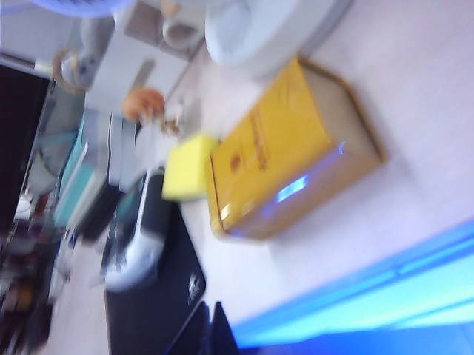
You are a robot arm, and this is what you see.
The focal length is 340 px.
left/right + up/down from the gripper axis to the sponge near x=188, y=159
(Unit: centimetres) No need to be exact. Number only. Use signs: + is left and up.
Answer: (6, -11)
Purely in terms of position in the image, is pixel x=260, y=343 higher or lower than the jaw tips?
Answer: lower
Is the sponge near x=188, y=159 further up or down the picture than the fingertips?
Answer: up
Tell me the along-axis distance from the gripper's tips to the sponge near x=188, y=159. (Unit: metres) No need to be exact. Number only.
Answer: 0.29
